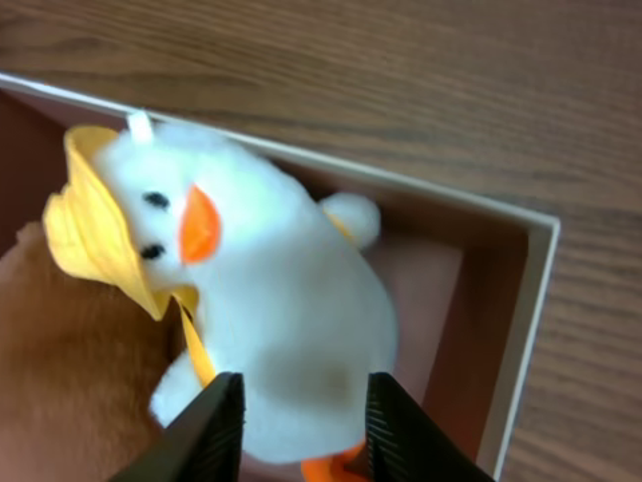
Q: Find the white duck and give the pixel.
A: (274, 289)
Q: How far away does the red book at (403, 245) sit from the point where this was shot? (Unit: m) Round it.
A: I can't answer that: there isn't a red book in the photo.
